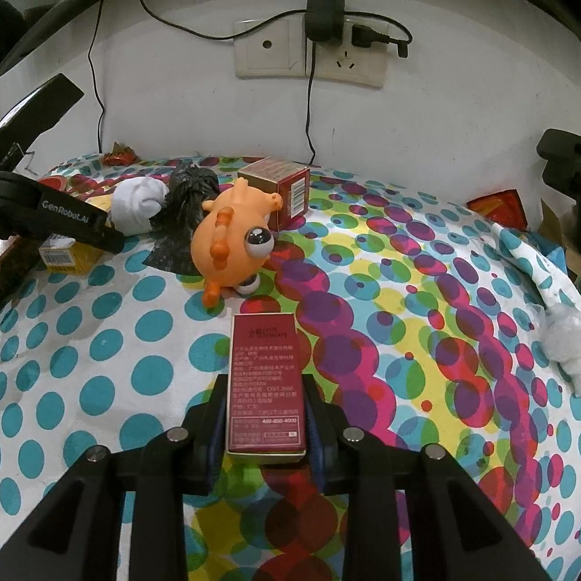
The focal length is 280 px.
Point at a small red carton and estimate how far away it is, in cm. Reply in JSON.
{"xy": [267, 412], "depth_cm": 9.3}
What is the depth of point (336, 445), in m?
0.072
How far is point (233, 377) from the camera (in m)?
0.103
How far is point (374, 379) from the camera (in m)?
0.130
